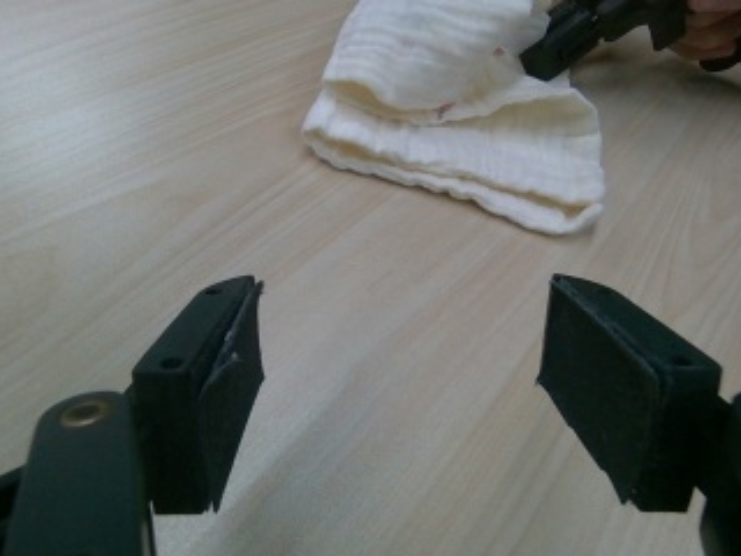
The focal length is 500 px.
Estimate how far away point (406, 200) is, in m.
0.22
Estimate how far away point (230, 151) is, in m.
0.22
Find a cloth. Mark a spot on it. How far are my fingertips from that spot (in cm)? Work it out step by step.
Where the fingertips would meet: pixel (397, 311), depth ≈ 11.4 cm
Cloth: pixel (434, 119), depth ≈ 24.6 cm
Forward = object depth - fingertip depth = 24.6 - 11.4 = 13.2 cm
Right of the fingertips ≈ 2.9 cm
Down from the fingertips ≈ -8.5 cm
Total distance = √(forward² + right² + down²) = √(13.2² + 2.9² + (-8.5)²) = 16.0 cm
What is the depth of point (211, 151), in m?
0.22
